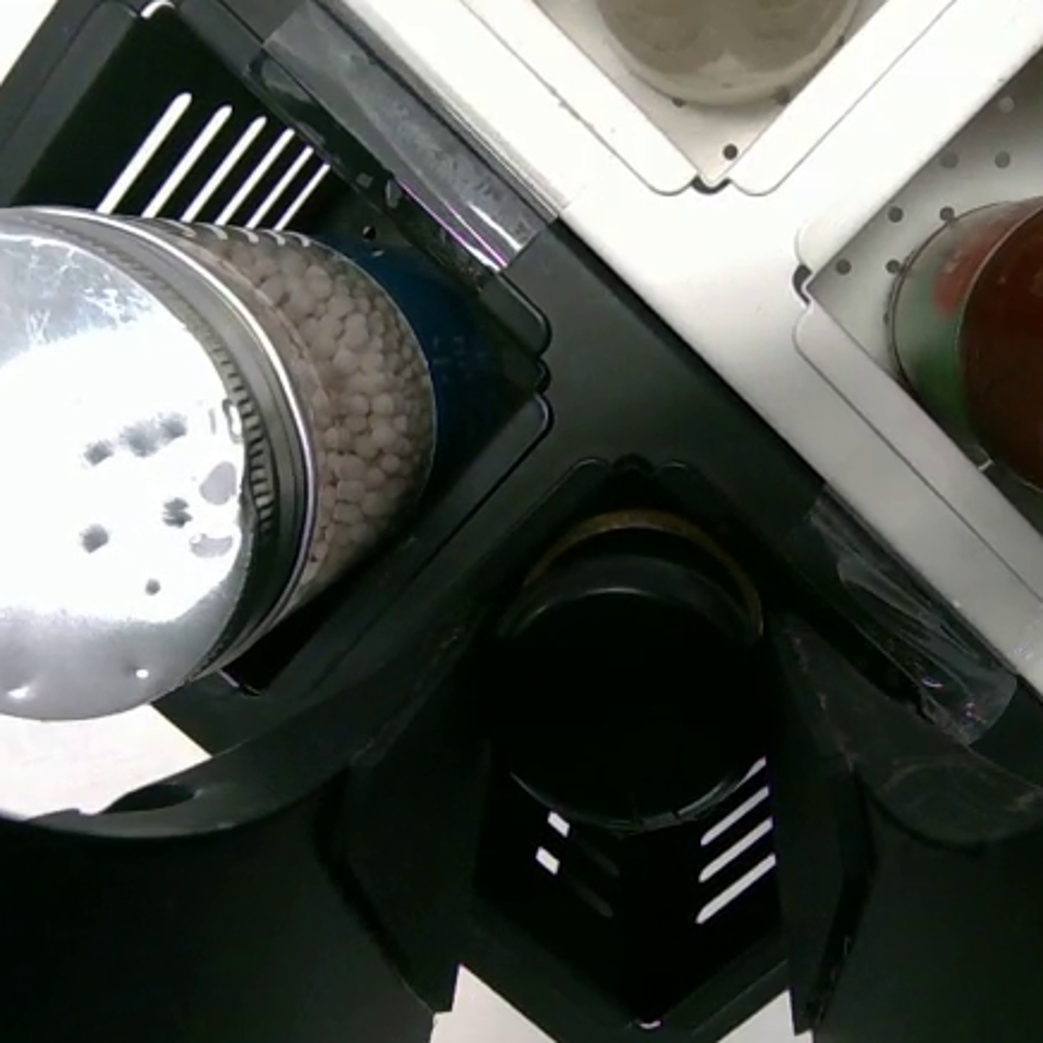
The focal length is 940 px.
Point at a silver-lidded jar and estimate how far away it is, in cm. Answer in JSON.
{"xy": [137, 443], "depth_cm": 9.9}
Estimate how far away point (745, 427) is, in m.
0.140
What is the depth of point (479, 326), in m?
0.153
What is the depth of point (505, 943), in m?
0.166
